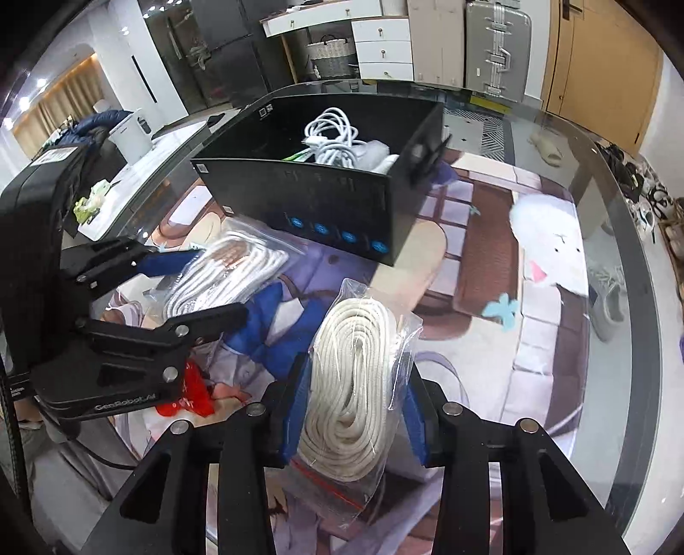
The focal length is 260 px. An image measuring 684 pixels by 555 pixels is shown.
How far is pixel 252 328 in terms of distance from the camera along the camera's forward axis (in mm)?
165

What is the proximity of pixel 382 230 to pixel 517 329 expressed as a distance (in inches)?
4.04

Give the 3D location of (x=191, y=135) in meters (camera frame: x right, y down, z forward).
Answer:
(-0.576, -0.568, 0.663)

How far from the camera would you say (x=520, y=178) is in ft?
0.666

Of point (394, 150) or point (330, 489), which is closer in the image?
point (330, 489)

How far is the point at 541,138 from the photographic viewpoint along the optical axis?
0.933 meters

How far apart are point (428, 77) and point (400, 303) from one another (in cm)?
161.4

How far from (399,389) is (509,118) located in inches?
64.94

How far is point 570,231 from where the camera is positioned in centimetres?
16.7

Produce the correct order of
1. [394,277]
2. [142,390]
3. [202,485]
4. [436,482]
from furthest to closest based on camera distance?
1. [394,277]
2. [436,482]
3. [142,390]
4. [202,485]

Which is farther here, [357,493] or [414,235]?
[414,235]

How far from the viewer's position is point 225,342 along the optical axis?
6.39 inches

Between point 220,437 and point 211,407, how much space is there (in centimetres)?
9.2

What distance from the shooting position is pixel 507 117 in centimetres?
104.1

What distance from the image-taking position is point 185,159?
0.349 meters

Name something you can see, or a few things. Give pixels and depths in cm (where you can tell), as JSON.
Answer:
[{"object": "glass table", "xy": [616, 239]}, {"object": "printed mat", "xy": [483, 308], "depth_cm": 15.0}, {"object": "bagged cream rope coil", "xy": [355, 376]}]

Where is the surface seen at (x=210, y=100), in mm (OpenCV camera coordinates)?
(-1379, -1868, 1694)

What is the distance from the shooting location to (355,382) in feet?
0.386
